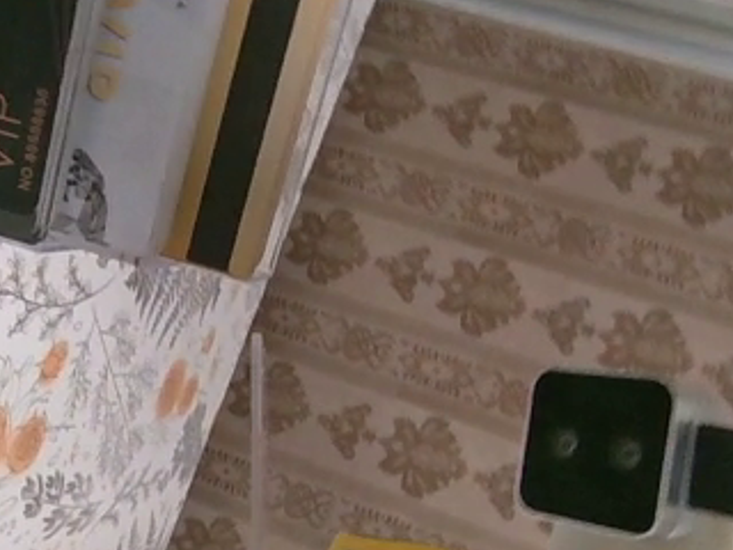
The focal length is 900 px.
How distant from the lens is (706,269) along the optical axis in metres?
0.754

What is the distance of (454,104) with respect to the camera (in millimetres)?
804

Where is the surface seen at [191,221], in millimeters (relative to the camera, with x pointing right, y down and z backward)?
(-51, -16, -257)

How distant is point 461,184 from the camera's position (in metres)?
0.786

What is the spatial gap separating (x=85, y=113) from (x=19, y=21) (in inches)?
1.15

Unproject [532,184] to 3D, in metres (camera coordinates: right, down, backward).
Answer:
(0.135, -0.073, -0.782)

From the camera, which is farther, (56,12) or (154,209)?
(154,209)

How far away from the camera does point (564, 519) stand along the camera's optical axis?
0.796 feet

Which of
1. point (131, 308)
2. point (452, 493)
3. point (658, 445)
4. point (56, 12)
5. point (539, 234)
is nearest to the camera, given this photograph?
point (56, 12)

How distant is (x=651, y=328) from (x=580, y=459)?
20.82 inches

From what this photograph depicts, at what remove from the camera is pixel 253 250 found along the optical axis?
0.264 meters

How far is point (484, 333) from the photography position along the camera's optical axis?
2.473ft

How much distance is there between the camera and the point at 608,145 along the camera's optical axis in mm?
784

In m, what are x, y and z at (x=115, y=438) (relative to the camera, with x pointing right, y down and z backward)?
(-0.140, 0.091, -0.480)

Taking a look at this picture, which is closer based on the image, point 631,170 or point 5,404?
point 5,404

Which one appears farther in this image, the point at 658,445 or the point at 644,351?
the point at 644,351

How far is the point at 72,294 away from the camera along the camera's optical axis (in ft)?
1.231

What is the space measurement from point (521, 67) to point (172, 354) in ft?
1.409

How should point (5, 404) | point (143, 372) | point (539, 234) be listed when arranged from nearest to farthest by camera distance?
point (5, 404)
point (143, 372)
point (539, 234)

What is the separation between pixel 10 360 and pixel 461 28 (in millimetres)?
583

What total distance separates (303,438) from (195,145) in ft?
1.709

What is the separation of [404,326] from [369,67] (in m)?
0.234

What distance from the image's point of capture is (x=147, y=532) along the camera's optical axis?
0.597 meters
